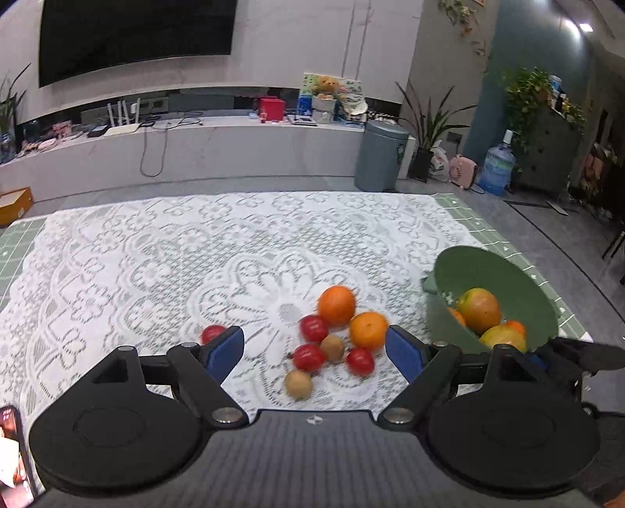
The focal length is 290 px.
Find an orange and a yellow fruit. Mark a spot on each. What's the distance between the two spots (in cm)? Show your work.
Orange: pixel (367, 327), depth ≈ 30.0 cm
Yellow fruit: pixel (500, 334), depth ≈ 27.6 cm
Gap in the image plane ≈ 15.6 cm
Depth gap = 30.0 − 27.6 = 2.4 cm
Total distance = √(gap in the image plane² + depth gap²) = √(15.6² + 2.4²) = 15.8 cm
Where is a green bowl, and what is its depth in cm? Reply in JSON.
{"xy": [463, 269], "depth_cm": 37.8}
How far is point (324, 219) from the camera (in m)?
0.523
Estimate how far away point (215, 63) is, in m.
1.297
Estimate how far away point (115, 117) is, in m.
1.229
